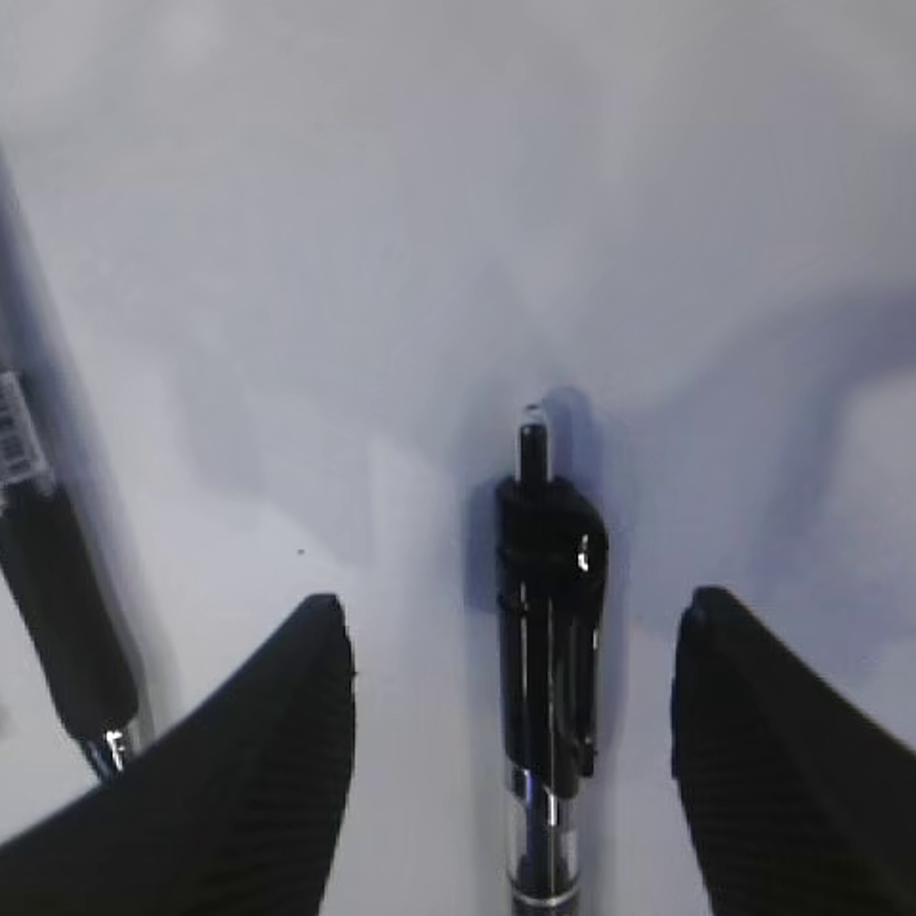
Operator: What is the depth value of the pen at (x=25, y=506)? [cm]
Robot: 13.5 cm.
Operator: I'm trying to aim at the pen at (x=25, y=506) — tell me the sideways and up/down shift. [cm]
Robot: 6.8 cm left; 0.7 cm up.
